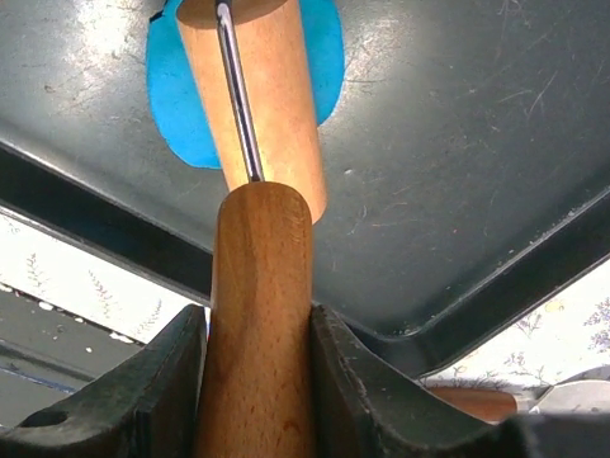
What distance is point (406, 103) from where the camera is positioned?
9.84 inches

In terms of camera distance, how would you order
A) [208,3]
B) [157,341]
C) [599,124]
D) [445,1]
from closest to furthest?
[157,341], [208,3], [445,1], [599,124]

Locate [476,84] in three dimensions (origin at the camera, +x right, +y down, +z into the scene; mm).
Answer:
(74, -63, 250)

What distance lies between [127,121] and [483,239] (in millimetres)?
202

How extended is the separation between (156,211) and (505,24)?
0.173 metres

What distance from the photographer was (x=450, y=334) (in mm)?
345

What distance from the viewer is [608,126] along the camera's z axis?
0.918ft

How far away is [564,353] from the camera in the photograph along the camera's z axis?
410 mm

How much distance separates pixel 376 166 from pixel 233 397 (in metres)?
0.179

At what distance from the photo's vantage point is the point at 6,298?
0.919 ft

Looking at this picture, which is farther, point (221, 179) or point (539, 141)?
point (539, 141)

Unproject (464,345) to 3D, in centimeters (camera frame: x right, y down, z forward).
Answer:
(9.6, 7.1, 33.9)

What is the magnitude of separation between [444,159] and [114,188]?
0.519 ft

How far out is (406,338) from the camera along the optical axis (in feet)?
1.173

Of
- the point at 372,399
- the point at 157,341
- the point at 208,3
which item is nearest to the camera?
the point at 372,399

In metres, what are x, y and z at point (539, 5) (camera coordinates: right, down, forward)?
(0.094, -0.090, 0.232)

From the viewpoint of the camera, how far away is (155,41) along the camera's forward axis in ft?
0.678

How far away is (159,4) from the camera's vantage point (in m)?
0.202

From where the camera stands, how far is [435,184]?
0.283 m

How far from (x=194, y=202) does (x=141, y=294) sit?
7.0 cm

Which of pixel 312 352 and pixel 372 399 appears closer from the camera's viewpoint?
pixel 372 399

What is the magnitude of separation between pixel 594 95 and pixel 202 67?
0.189m

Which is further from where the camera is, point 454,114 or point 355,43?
point 454,114
